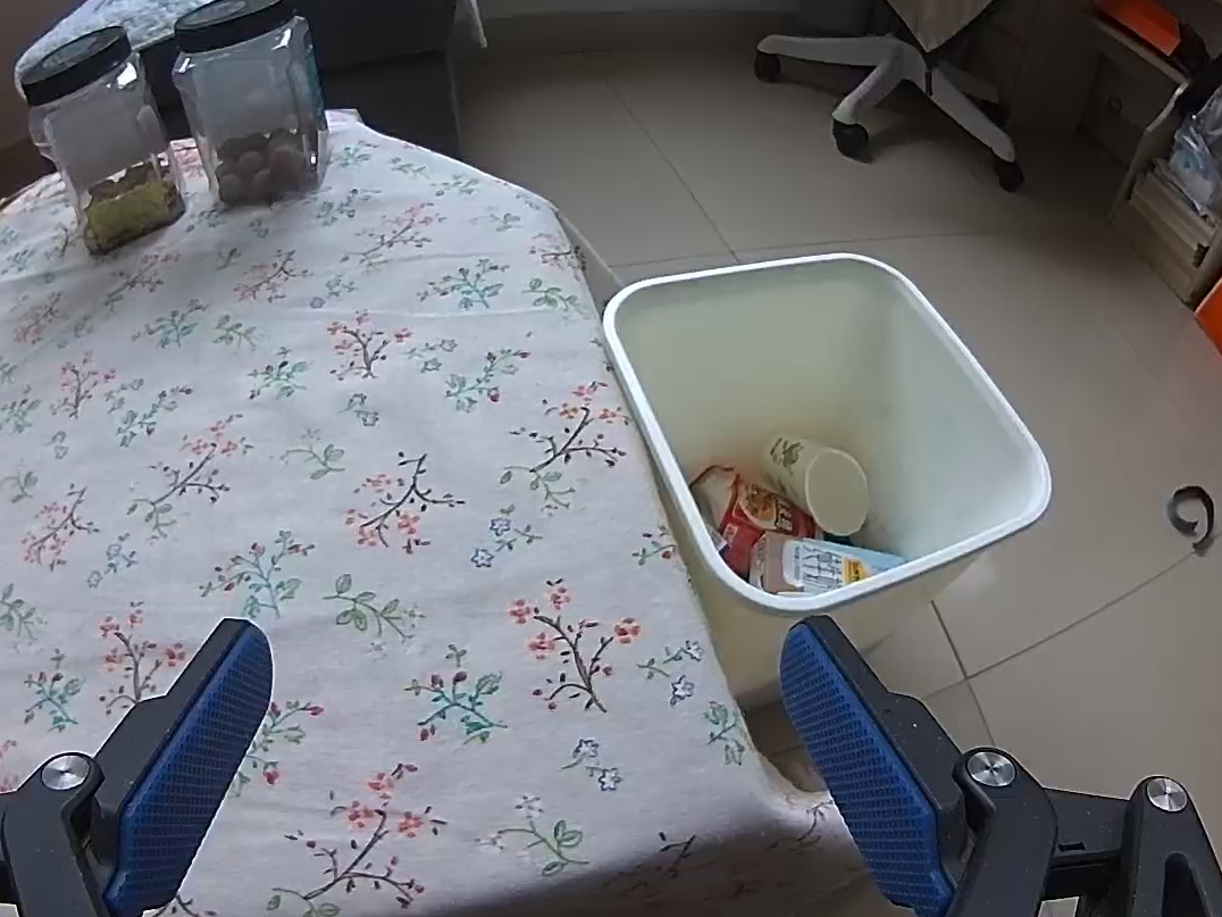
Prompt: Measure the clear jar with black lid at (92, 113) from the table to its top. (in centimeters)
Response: 16.0 cm

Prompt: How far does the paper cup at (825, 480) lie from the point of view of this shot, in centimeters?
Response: 48.4 cm

